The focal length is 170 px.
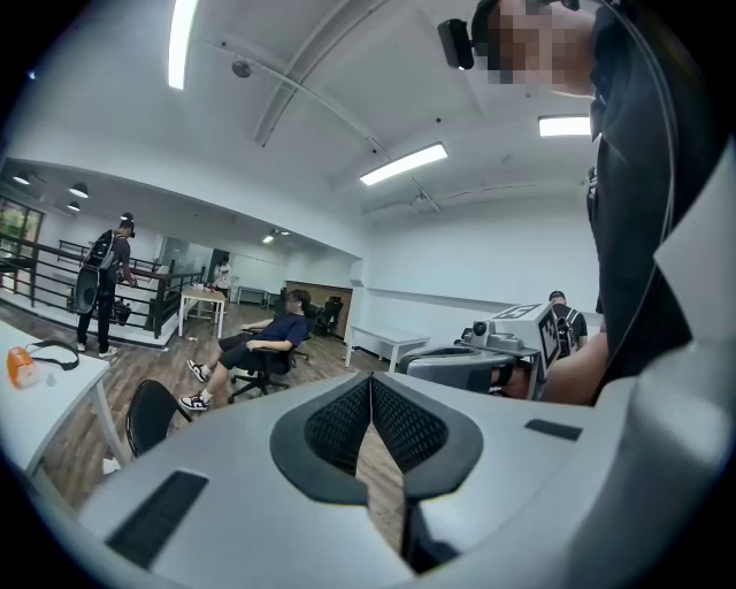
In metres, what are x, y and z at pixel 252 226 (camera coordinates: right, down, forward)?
(-3.959, -2.209, 5.156)

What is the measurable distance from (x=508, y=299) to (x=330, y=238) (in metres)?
3.194

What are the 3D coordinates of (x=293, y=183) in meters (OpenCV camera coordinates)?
(-1.308, -1.900, 2.676)

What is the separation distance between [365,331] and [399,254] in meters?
1.748

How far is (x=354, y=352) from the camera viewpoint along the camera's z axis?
12.109ft

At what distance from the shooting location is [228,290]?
4.208 metres

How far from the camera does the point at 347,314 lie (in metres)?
4.372

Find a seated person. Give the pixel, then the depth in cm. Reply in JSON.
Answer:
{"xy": [258, 343], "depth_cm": 130.2}

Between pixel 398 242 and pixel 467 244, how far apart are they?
1.395 metres

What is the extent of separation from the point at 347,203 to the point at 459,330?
3.325m

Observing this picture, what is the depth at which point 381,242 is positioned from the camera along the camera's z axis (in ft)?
12.579

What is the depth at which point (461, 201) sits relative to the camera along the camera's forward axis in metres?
2.576

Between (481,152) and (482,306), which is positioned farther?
(482,306)

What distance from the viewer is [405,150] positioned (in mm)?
2009

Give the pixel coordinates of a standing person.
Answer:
[101,289]

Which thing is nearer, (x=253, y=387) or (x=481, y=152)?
(x=253, y=387)

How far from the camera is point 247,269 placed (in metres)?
5.311

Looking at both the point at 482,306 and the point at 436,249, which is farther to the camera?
the point at 436,249

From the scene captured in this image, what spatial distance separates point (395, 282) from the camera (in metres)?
3.458
